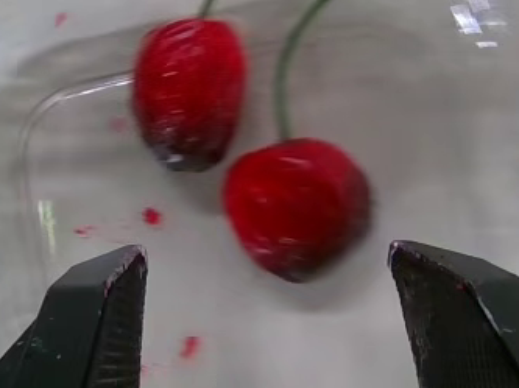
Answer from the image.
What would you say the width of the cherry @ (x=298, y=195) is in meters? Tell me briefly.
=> In reality, the cherry @ (x=298, y=195) is 0.030 m wide.
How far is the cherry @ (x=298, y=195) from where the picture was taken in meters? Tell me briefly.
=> The scene depth at the cherry @ (x=298, y=195) is 0.124 m.
